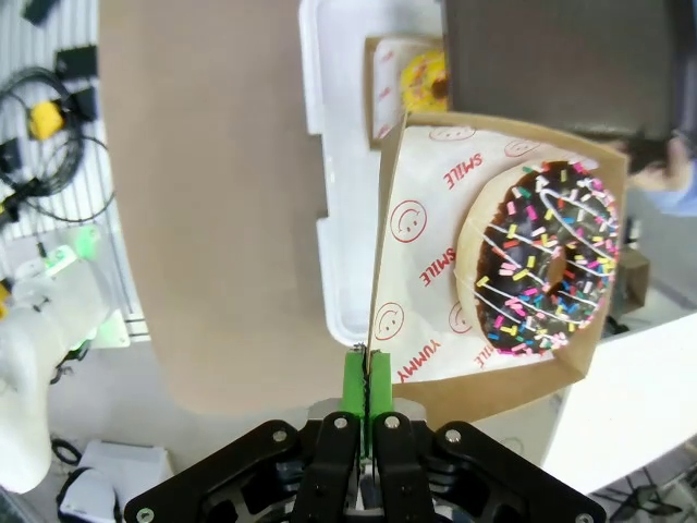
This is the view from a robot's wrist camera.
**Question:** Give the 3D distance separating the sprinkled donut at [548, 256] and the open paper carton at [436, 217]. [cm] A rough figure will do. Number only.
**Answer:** 5

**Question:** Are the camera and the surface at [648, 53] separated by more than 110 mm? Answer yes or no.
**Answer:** yes

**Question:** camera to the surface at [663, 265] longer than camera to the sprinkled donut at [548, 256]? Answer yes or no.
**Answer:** yes

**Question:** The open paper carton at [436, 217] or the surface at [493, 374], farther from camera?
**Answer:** surface at [493, 374]

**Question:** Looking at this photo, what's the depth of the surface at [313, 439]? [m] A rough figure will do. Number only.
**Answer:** 0.11

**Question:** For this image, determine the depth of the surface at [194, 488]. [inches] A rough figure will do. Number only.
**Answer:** 3

